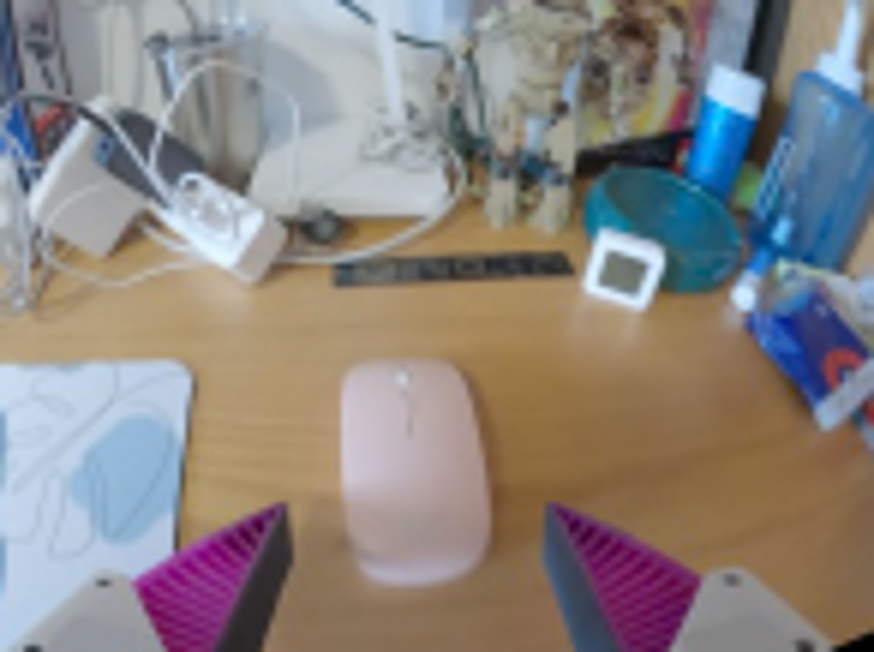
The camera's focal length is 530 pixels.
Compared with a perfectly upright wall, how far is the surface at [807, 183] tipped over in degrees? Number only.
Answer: 12
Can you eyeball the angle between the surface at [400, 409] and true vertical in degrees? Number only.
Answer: 88
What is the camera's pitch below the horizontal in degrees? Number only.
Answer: 45
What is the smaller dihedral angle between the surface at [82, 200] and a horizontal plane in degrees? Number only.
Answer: 88
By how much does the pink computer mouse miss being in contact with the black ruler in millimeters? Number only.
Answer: 78
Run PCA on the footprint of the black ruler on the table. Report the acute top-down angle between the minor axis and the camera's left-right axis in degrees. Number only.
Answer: 78
